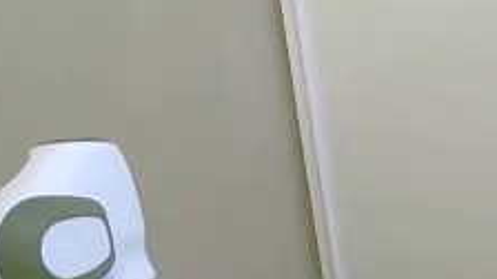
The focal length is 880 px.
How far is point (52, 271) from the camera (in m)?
0.654
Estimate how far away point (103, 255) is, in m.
0.696
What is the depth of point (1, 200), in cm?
65.8
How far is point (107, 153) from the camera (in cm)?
73.4
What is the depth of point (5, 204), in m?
0.650
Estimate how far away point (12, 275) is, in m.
0.639
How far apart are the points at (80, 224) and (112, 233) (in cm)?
3.6
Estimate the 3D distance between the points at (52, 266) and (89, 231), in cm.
4.4
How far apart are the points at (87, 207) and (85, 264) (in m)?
0.046
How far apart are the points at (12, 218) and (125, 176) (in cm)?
12.2
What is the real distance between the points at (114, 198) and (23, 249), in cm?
10.8
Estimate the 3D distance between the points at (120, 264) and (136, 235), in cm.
2.8
